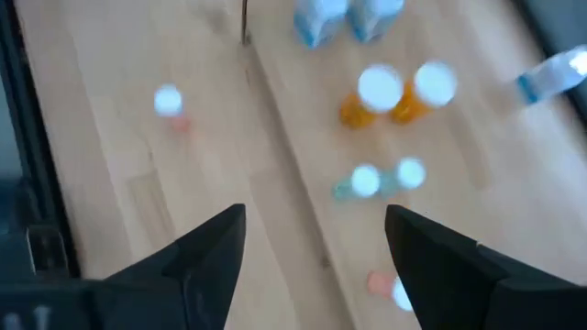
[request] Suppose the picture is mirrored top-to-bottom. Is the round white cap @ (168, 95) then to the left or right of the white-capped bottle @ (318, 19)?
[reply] left
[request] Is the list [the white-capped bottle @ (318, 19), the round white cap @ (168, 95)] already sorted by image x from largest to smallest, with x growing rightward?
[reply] yes
